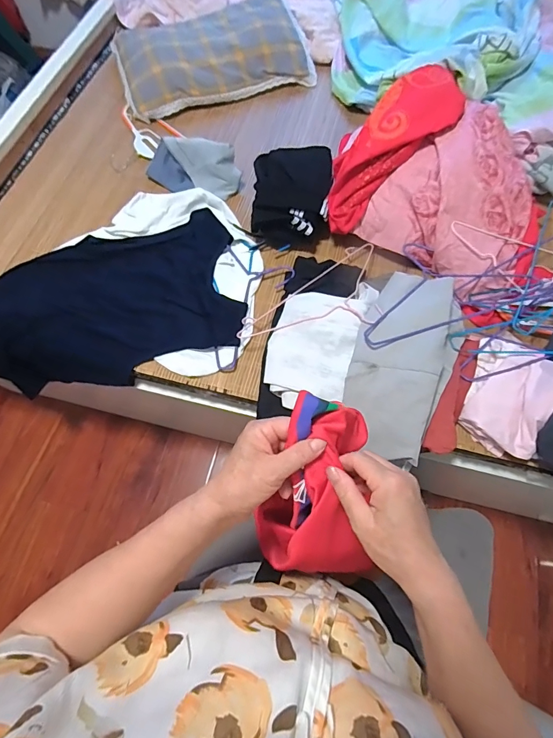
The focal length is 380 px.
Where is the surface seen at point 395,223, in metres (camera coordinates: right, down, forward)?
(0.257, -0.316, 0.820)

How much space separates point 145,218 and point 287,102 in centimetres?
56.4

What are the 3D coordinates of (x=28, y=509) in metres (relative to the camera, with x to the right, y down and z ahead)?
(-0.687, 0.386, 1.085)

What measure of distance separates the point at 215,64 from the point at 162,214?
473 millimetres

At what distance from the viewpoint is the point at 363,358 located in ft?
2.165

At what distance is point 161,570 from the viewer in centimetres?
35.5

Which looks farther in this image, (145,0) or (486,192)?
(145,0)

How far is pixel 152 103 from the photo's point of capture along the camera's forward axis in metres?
1.024

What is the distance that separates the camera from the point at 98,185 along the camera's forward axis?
3.187 feet

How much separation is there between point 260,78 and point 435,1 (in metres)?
0.562

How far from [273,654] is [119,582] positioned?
147mm

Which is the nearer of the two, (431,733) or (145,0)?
(431,733)

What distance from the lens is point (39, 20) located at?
64.72 inches

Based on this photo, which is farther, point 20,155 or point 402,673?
point 20,155

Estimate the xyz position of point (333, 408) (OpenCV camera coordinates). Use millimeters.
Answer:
(56, 38, 375)

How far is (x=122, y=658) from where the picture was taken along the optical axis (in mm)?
278

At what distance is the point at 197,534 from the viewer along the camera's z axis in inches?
14.00

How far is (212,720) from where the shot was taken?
0.806 ft

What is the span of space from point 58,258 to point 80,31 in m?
0.814

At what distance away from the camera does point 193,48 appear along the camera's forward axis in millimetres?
1013

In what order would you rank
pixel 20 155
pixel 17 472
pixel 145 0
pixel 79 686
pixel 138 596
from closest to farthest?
pixel 79 686 → pixel 138 596 → pixel 20 155 → pixel 17 472 → pixel 145 0

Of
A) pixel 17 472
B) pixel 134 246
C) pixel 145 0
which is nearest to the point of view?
pixel 134 246

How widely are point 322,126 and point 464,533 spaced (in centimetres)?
103.6
